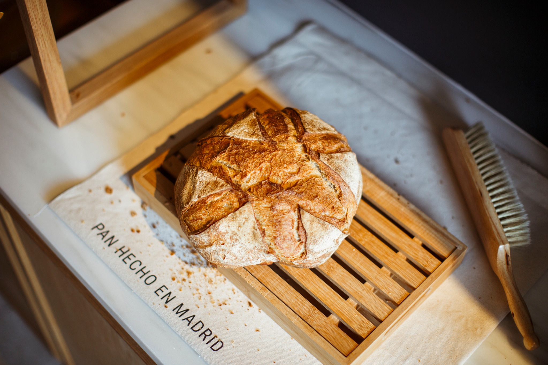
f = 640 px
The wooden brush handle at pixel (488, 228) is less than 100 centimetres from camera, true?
Yep

